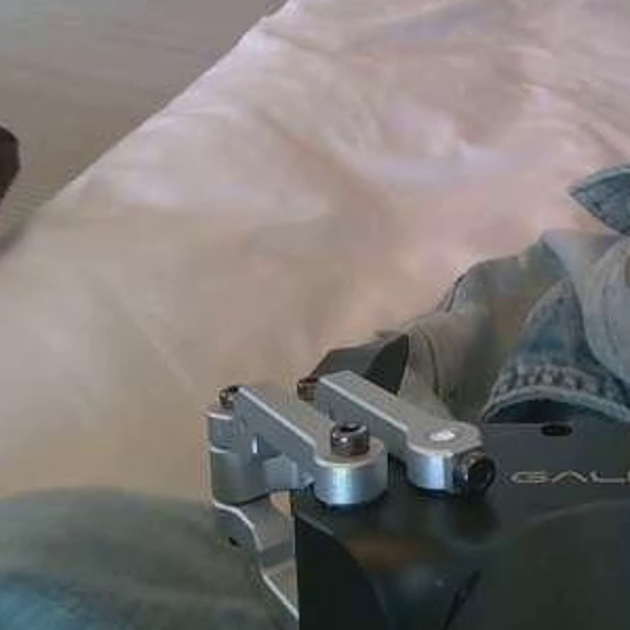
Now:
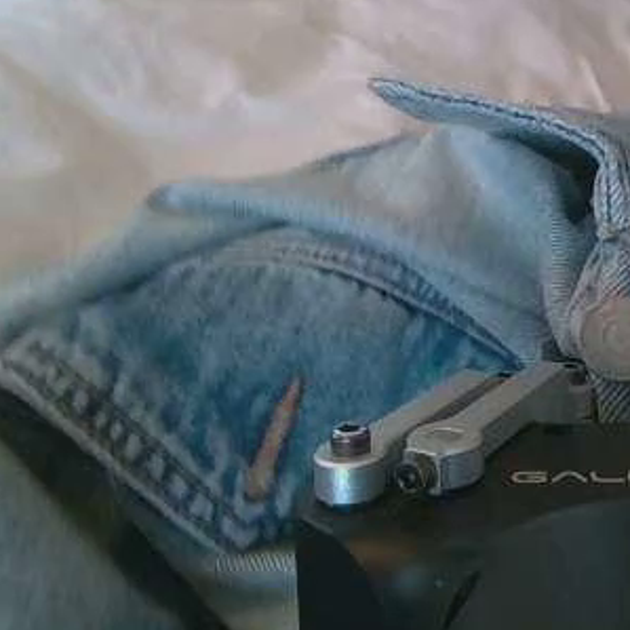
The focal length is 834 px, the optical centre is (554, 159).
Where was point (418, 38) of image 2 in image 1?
[598, 85]
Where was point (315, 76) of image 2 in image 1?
[518, 124]
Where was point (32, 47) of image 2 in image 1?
[286, 106]
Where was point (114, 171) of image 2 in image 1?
[368, 215]
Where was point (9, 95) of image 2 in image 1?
[276, 149]
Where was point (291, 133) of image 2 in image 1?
[509, 178]
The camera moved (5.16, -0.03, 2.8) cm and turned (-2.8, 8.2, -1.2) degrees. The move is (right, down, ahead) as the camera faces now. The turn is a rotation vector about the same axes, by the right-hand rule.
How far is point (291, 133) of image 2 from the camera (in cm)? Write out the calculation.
Match in image 1: (509, 178)
Lens distortion: small
Corrected for the turn = (509, 178) rotated by (2.8, -8.2, 1.2) degrees = (388, 135)
Shift in x = 388 - 291 = 97 px
Pixels from centre = 388 - 554 = -166 px
Depth = (focal length * move right - pixels from centre * move ahead) / shift = (834 * 5.16 - (-166) * 2.8) / 97 = (4303.44 - (-464.8)) / 97 = 4768.24 / 97 = 49.2 cm
